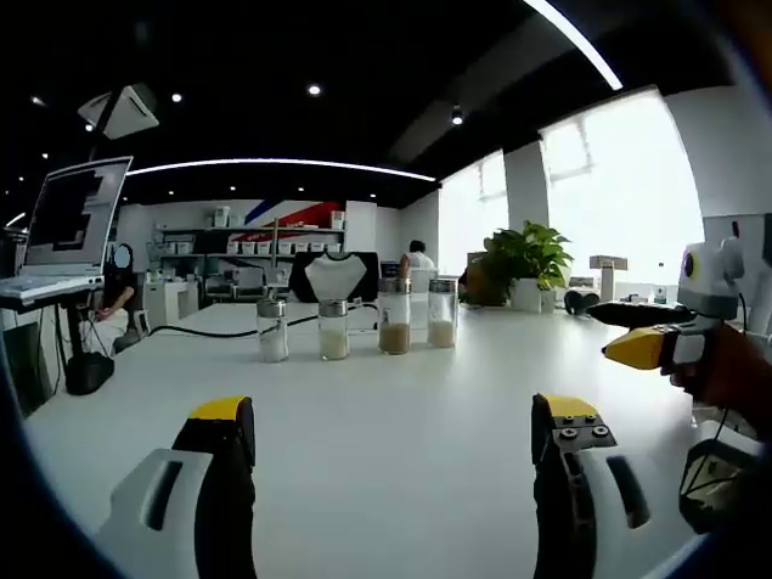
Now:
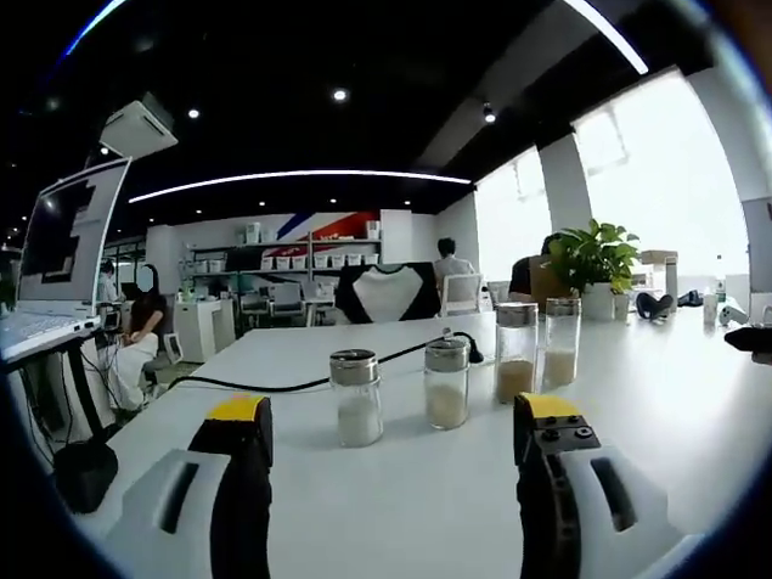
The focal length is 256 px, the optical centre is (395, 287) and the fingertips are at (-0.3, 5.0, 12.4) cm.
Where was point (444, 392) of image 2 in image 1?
[330, 332]
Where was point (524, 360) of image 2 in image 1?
[400, 321]
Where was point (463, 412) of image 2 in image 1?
[345, 349]
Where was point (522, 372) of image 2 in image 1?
[398, 330]
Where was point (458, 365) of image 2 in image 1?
[341, 314]
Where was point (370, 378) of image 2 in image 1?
[280, 314]
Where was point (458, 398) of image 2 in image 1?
[341, 338]
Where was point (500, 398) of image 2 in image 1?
[382, 348]
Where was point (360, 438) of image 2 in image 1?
[273, 356]
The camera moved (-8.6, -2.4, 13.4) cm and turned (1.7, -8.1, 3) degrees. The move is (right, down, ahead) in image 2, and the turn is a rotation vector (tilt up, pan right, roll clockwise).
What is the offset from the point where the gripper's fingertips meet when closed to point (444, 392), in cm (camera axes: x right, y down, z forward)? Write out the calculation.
Same point in image 1: (330, 332)
Lens distortion: too large to triangulate
Depth ≈ 23.0 cm
Right of the camera ≈ 4.8 cm
Down from the camera ≈ 10.2 cm
Offset = (right, down, depth) − fingertips = (4.8, 10.2, 23.0) − (-0.3, 5.0, 12.4) = (5.1, 5.2, 10.6) cm
Between the fingers? no
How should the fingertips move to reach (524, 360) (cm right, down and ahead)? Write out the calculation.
Same point in image 1: (400, 321)
Lens distortion: too large to triangulate
Depth ≈ 25.9 cm
Right of the camera ≈ 14.9 cm
Down from the camera ≈ 8.5 cm
Offset = (right, down, depth) − fingertips = (14.9, 8.5, 25.9) − (-0.3, 5.0, 12.4) = (15.2, 3.5, 13.5) cm
Between the fingers? no
